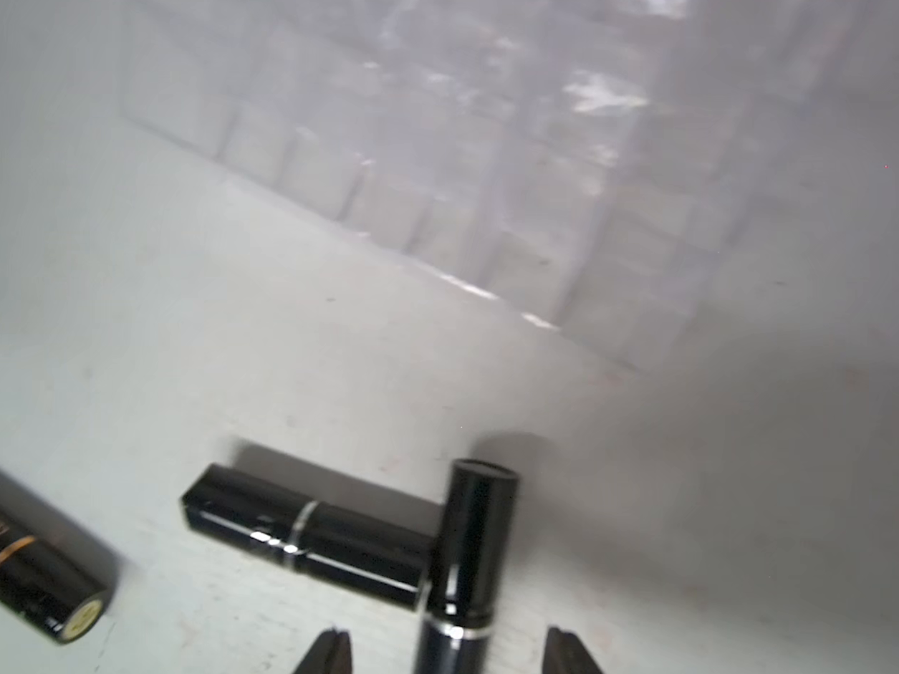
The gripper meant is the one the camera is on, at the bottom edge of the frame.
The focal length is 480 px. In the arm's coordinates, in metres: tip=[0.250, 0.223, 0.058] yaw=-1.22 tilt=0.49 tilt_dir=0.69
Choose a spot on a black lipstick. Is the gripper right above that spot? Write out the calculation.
Black lipstick: at (473, 531)
Spot straight below the gripper: (463, 586)
Gap right in the image ≈ 0.002 m
Gap up in the image ≈ 0.013 m
Image right, in the arm's axes = (cos(yaw), sin(yaw)) = (cos(-1.22), sin(-1.22)) = (0.344, -0.939)
Image up, in the arm's axes = (-sin(yaw), cos(yaw)) = (0.939, 0.344)
Move = gap right × image right + gap up × image up = 0.002 × (0.344, -0.939) + 0.013 × (0.939, 0.344) = (0.013, 0.003) m
Goal = tip + move = (0.250, 0.223) + (0.013, 0.003) = (0.263, 0.226) m
Length of the move = √(0.013² + 0.003²) = 0.013 m
Lined up (within 0.02 m)? 0.013 < 0.02, so yes
